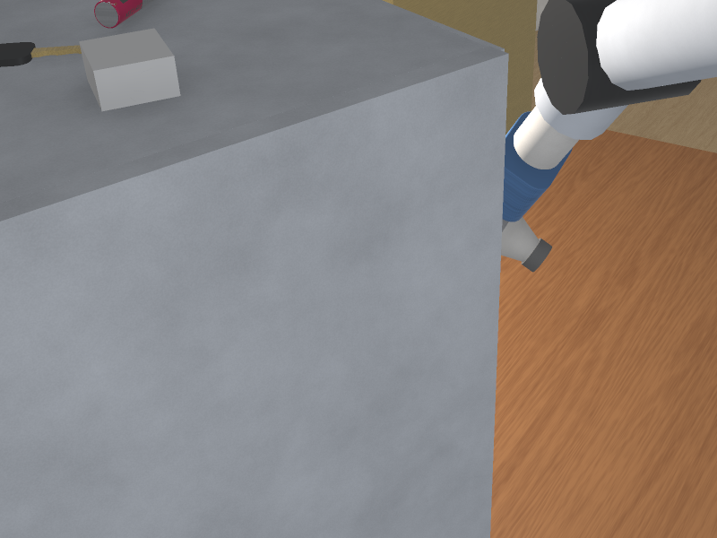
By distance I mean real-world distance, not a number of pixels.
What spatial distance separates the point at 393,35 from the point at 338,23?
0.110ft

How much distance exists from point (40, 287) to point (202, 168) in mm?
73

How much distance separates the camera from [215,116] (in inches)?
15.43

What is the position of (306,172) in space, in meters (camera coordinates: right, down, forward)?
(-0.021, -0.040, 0.395)

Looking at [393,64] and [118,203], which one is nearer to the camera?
[118,203]

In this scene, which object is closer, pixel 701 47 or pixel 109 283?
pixel 109 283

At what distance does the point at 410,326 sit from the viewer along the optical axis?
1.558 feet

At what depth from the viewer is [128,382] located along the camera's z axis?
15.29 inches

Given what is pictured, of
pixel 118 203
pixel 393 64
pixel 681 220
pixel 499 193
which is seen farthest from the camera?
pixel 681 220

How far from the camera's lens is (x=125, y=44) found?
0.416 meters

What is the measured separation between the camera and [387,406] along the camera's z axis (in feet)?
1.612

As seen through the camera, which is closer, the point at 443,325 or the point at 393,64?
the point at 393,64

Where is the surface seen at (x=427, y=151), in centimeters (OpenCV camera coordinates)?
(3.1, -5.2, 42.9)

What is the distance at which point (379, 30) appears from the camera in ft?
1.530

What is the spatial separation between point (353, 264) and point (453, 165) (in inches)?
2.57

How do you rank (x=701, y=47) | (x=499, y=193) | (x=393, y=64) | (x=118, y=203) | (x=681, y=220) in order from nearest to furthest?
(x=118, y=203), (x=393, y=64), (x=499, y=193), (x=701, y=47), (x=681, y=220)

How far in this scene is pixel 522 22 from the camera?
9.906 ft

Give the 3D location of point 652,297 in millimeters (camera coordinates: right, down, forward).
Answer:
(423, 41, 1377)

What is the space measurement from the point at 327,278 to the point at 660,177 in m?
1.366

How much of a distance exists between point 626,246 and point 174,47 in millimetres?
1150

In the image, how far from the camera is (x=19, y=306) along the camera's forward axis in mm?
345

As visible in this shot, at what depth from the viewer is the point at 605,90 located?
663mm

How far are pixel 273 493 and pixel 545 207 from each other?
3.958 feet
